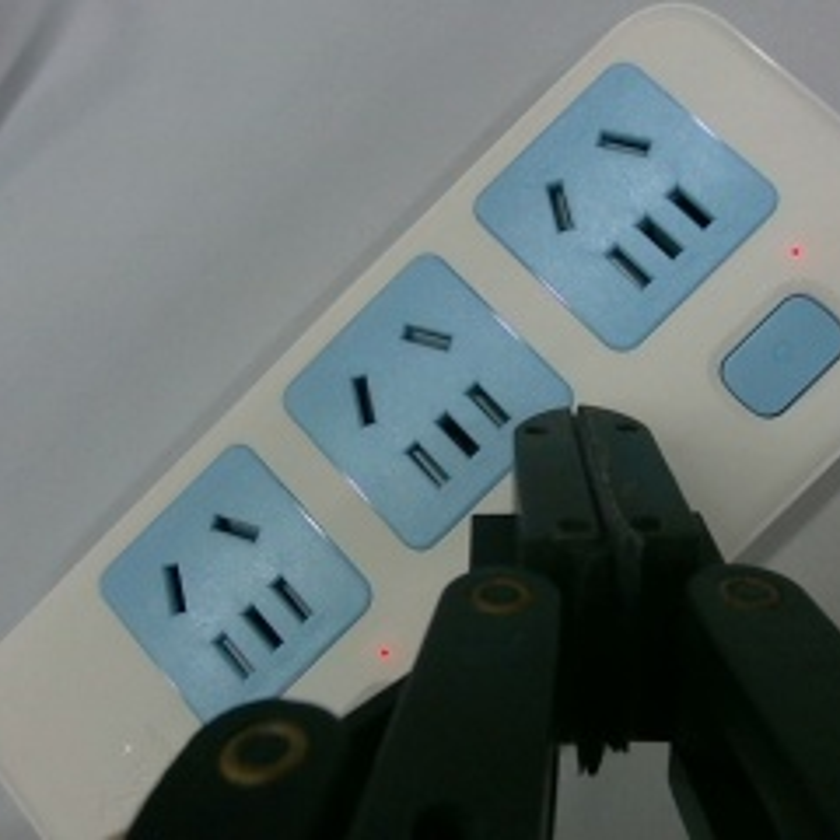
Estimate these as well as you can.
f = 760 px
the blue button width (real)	0.4 inches
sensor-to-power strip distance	4.5 inches
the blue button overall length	0.7 inches
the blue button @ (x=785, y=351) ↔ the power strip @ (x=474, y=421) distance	1.8 inches
